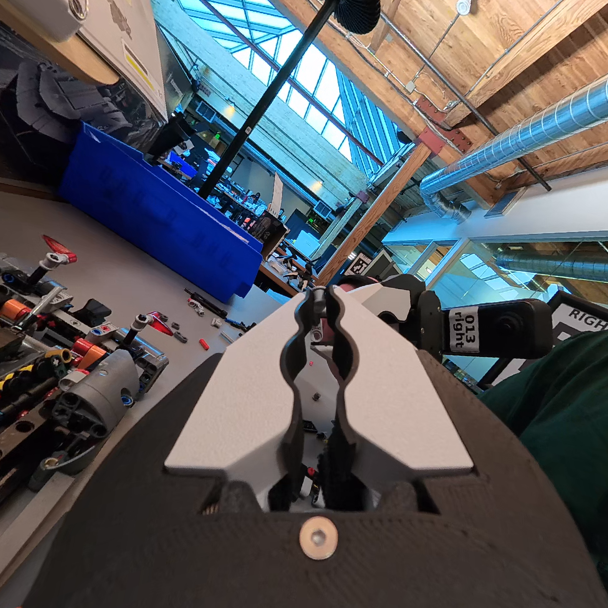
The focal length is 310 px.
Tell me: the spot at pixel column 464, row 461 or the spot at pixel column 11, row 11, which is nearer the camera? The spot at pixel column 464, row 461
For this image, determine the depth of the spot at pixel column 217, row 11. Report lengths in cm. 525.2 cm
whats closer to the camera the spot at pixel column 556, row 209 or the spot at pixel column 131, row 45 The spot at pixel column 131, row 45
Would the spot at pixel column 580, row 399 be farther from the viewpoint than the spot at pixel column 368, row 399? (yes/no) Yes
